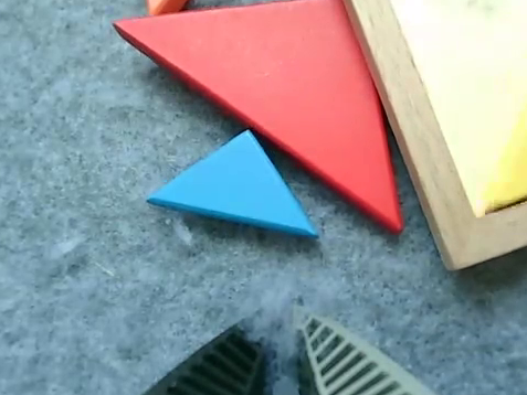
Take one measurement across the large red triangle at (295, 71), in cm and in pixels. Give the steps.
Real span ≈ 4.1 cm
Opposite edges: (254, 129), (343, 6)
Span in pixels = √((343 - 254)² + (129 - 6)²) = 152 px
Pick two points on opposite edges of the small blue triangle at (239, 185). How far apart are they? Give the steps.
Real span ≈ 2.4 cm
Opposite edges: (232, 221), (250, 131)
Span in pixels = √((250 - 232)² + (221 - 131)²) = 92 px
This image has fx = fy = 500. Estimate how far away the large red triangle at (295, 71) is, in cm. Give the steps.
Depth = focal length · real span / span in pixels = 500 · 4.1 / 152 = 13.5 cm
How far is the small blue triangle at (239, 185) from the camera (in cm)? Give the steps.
Depth = focal length · real span / span in pixels = 500 · 2.4 / 92 = 13.0 cm
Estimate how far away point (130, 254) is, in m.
0.14
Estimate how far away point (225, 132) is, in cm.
14.3
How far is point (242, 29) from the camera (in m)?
0.14
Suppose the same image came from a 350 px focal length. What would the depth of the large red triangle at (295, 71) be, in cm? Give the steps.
Depth = focal length · real span / span in pixels = 350 · 4.1 / 152 = 9.4 cm
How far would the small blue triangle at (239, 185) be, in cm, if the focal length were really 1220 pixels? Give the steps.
Depth = focal length · real span / span in pixels = 1220 · 2.4 / 92 = 31.8 cm
